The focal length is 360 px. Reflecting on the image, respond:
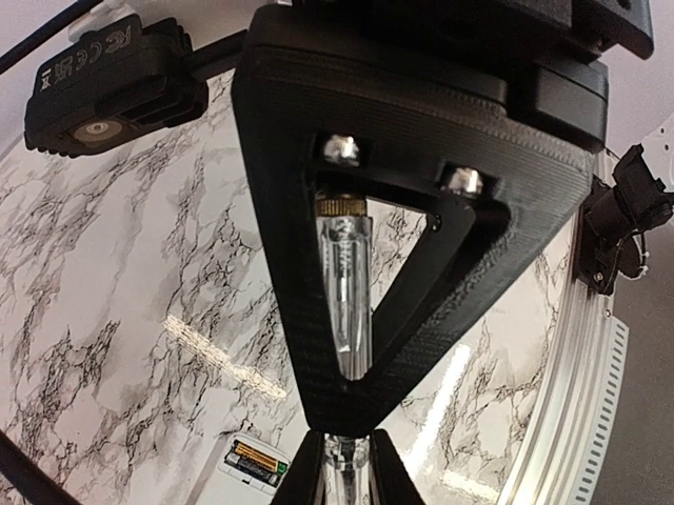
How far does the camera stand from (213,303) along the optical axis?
0.965 ft

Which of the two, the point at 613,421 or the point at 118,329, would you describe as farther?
the point at 613,421

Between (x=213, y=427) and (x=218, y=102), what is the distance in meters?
0.360

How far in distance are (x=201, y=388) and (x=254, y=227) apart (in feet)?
0.507

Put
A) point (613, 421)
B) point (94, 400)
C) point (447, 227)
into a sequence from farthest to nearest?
point (613, 421) → point (94, 400) → point (447, 227)

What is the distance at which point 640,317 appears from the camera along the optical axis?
14.31 inches

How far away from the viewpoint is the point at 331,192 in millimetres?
79

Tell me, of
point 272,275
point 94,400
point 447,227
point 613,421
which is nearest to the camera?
point 272,275

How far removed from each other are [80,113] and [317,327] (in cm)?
7.9

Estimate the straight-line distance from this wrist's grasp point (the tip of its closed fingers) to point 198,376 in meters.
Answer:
0.216

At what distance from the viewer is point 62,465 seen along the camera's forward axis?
0.208 meters

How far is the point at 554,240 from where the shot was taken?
38.6cm

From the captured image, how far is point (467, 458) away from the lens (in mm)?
270

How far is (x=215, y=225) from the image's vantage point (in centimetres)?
32.4

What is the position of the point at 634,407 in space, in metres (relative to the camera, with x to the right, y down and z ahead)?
(0.358, 0.182, 0.309)

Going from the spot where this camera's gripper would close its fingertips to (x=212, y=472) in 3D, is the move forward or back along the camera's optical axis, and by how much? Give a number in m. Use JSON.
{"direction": "forward", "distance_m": 0.143}

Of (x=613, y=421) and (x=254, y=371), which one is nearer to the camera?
(x=254, y=371)

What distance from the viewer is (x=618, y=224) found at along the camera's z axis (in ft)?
1.151

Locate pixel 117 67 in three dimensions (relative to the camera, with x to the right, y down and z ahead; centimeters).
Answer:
(-5.2, -4.4, 6.2)

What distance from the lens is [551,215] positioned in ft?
0.183

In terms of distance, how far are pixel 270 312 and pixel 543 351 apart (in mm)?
278

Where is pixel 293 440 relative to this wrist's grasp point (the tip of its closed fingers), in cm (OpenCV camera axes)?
(-4.1, 9.2, 16.6)

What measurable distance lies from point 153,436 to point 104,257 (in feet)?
0.570

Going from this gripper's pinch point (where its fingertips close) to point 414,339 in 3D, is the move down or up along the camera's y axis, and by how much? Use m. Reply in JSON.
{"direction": "up", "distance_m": 0.037}

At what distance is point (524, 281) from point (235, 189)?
1.054 feet

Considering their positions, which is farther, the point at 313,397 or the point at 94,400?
the point at 94,400

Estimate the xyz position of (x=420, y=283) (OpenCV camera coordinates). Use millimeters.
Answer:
(22, 7, 101)
